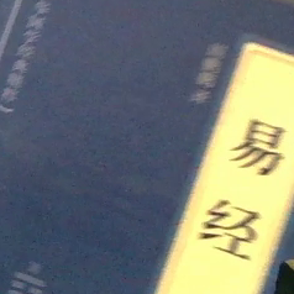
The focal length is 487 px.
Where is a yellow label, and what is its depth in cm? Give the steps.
Position in the image: (247, 182)
Opposite edges: (198, 170), (293, 205)
Apparent size = √((293 − 198)² + (205 − 170)²) = 101 px
Real size ≈ 3.4 cm
Depth = focal length × real size / apparent size = 487 × 3.4 / 101 = 16.4 cm
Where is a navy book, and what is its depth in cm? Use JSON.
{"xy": [116, 219], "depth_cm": 16.8}
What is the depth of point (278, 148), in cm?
16.6
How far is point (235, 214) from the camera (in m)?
0.166
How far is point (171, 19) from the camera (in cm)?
17.3
